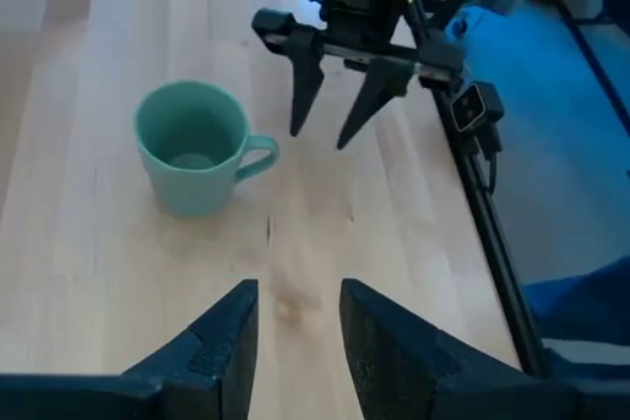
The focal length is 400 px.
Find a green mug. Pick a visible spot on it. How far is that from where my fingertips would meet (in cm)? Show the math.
Where the fingertips would meet: pixel (297, 293), depth ≈ 11.0 cm
Green mug: pixel (196, 141), depth ≈ 38.5 cm
Ahead = object depth − fingertip depth = 38.5 − 11.0 = 27.5 cm
Right of the fingertips ≈ -7.2 cm
Down from the fingertips ≈ -10.0 cm
Straight-line distance = √(ahead² + right² + down²) = √(27.5² + (-7.2)² + (-10.0)²) = 30.1 cm
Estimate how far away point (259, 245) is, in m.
0.377
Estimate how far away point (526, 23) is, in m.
2.059
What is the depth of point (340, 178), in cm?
42.5
